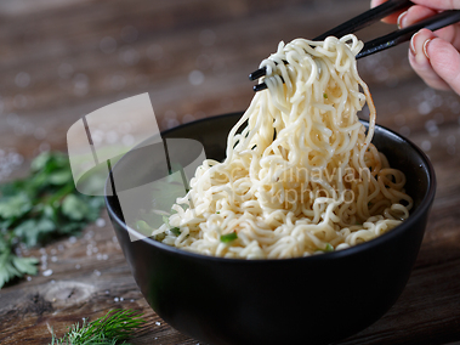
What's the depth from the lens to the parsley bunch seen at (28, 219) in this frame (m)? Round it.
About 0.46 metres from the camera.
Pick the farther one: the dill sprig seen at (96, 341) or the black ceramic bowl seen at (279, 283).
My answer is the dill sprig.
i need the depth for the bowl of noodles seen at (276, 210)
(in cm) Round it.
That's 34 centimetres.
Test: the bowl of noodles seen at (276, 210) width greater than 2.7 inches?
yes
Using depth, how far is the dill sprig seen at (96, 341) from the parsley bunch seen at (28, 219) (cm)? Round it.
I'd say 14 centimetres.
